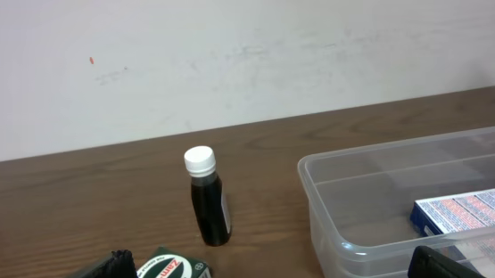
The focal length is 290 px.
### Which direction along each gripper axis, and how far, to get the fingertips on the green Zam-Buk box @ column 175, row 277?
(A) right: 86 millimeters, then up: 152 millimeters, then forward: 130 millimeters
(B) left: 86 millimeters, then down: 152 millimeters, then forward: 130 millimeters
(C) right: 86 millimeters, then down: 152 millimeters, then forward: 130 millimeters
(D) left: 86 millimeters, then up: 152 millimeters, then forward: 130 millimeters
B

